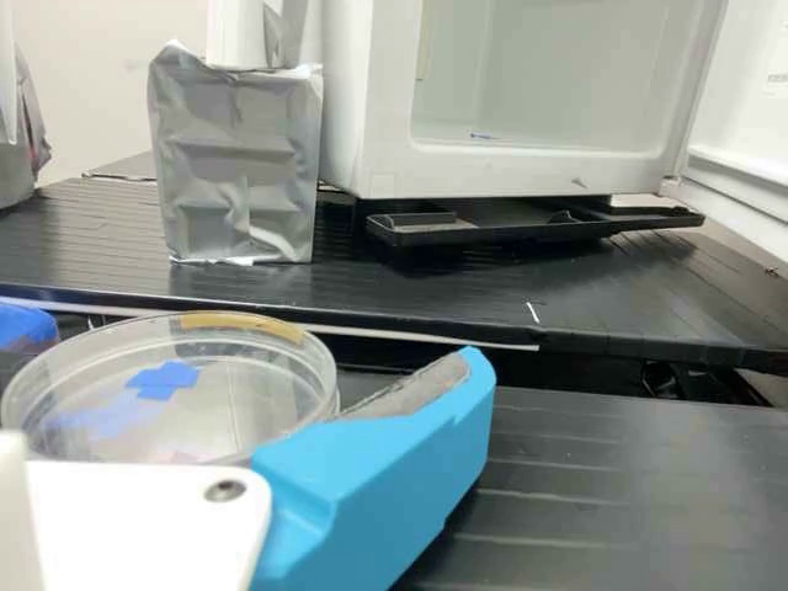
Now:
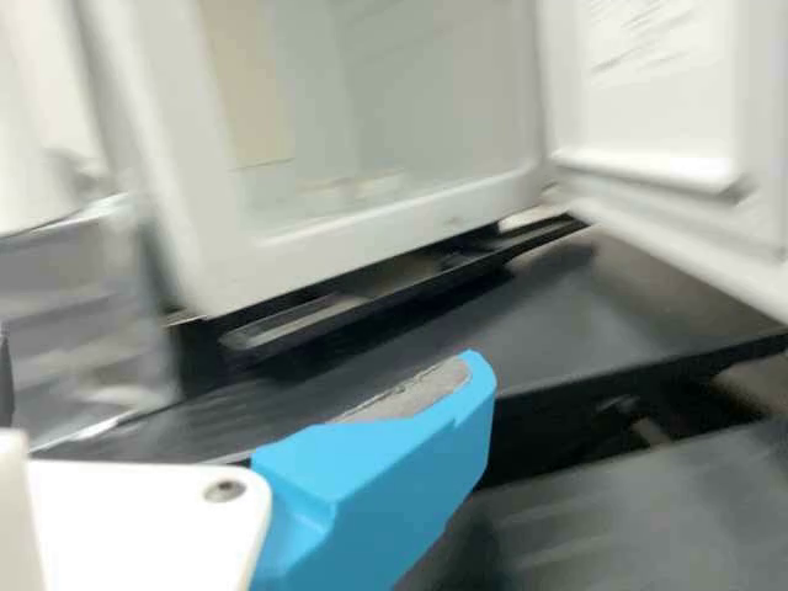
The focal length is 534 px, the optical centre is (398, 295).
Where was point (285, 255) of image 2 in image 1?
[430, 164]
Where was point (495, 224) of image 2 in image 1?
[609, 197]
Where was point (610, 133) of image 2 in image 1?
[763, 141]
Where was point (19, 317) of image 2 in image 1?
[213, 145]
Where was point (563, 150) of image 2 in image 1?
[701, 146]
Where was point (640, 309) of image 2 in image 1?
[736, 306]
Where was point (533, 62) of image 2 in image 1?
[701, 53]
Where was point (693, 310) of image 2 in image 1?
[786, 320]
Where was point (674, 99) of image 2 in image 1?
out of view
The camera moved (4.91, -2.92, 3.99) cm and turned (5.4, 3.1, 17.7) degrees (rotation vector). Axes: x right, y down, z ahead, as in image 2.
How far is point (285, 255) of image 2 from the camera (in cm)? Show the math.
Match in image 1: (430, 164)
Lens distortion: small
Corrected for the turn = (430, 164) rotated by (-5.4, -3.1, -17.7) degrees = (368, 216)
Shift in x = 368 - 285 = 83 px
Pixels from centre = 368 - 398 = -30 px
Depth = (focal length * move right - pixels from centre * move ahead) / shift = (534 * 4.91 - (-30) * 3.99) / 83 = (2621.94 - (-119.7)) / 83 = 2741.64 / 83 = 33.0 cm
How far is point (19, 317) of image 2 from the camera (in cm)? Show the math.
Match in image 1: (213, 145)
Lens distortion: small
Corrected for the turn = (213, 145) rotated by (-5.4, -3.1, -17.7) degrees = (154, 262)
Shift in x = 154 - 19 = 135 px
Pixels from centre = 154 - 398 = -244 px
Depth = (focal length * move right - pixels from centre * move ahead) / shift = (534 * 4.91 - (-244) * 3.99) / 135 = (2621.94 - (-973.56)) / 135 = 3595.5 / 135 = 26.6 cm
